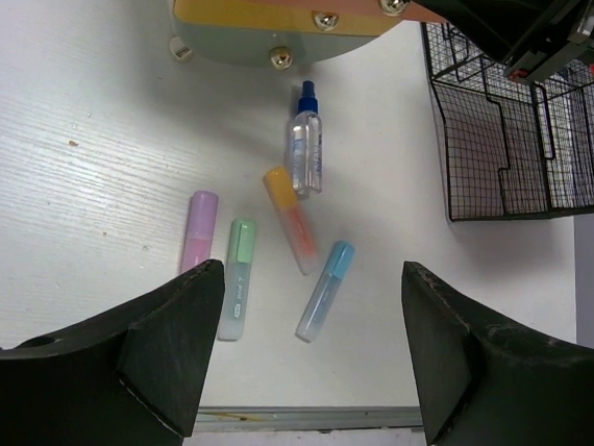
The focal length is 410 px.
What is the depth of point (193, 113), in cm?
40.3
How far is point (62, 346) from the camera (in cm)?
7.1
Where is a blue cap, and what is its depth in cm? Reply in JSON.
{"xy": [306, 103], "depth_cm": 45.6}
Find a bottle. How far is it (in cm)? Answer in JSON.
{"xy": [304, 142], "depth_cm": 45.0}
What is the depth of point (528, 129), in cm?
74.7
